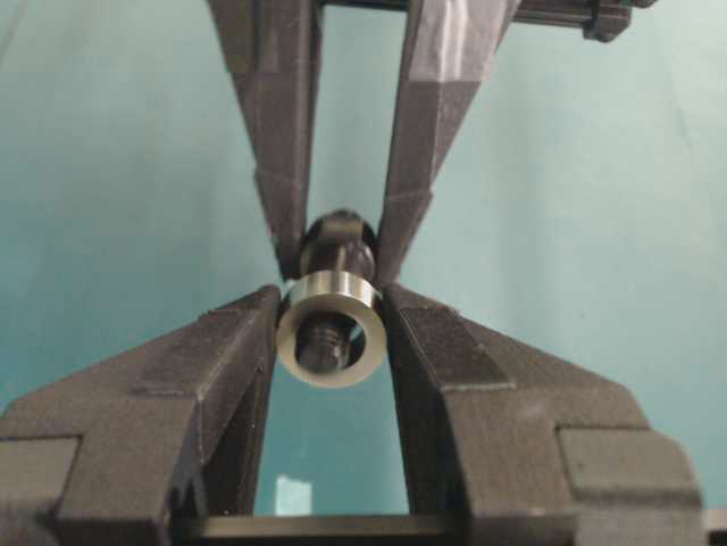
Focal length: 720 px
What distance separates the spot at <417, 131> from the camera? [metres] Approximately 0.131m.
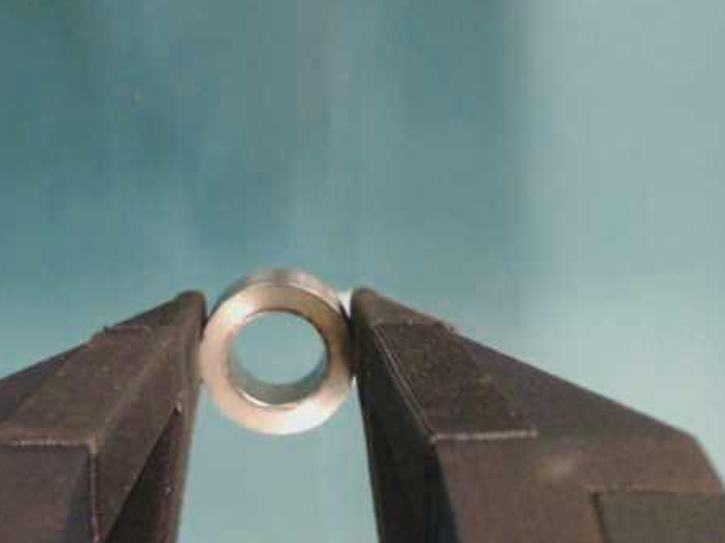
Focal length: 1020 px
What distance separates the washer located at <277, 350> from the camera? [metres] Approximately 0.202m.
